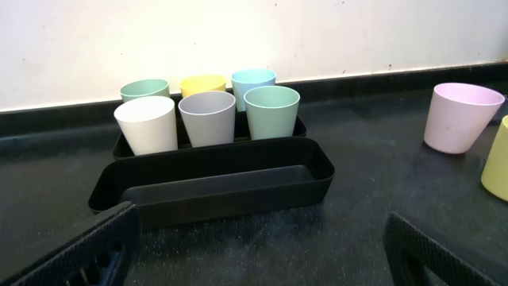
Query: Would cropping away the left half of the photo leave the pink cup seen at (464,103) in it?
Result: yes
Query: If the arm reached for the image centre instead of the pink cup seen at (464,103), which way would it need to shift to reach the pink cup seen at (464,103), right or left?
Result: right
